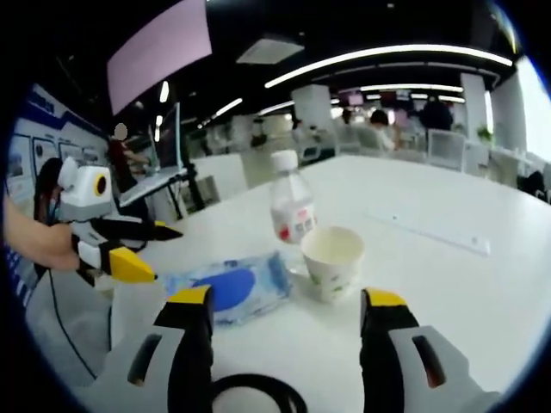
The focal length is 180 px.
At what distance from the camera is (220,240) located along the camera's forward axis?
0.389 m

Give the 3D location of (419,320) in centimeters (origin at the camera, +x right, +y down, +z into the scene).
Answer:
(16.1, 13.2, 14.2)

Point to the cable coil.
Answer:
[259, 391]

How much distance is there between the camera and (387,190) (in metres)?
0.477

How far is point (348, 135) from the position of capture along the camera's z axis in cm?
241.5

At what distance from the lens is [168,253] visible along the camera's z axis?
369 millimetres

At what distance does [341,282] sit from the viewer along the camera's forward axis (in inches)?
7.32

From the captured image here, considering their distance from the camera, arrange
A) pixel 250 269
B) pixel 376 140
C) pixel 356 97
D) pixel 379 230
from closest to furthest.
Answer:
pixel 250 269
pixel 379 230
pixel 376 140
pixel 356 97

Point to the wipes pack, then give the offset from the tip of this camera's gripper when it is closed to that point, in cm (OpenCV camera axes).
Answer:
(233, 288), offset (-8.6, 5.9, 11.4)

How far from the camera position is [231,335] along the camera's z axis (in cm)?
18.0

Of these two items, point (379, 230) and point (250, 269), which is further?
point (379, 230)

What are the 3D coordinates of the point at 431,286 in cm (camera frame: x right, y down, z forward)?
(20.6, 10.6, 17.7)

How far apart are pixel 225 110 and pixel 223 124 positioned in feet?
1.396

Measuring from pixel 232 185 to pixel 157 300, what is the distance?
1930 mm

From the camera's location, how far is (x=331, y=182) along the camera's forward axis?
61.1 cm

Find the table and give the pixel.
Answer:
[448, 284]

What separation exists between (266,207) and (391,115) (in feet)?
10.272

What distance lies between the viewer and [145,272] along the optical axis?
0.109 meters

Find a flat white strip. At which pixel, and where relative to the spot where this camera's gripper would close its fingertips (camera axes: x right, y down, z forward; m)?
(430, 232), offset (0.277, -0.011, 0.145)

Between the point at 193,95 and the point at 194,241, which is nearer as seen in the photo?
the point at 194,241

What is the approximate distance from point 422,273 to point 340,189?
0.374m
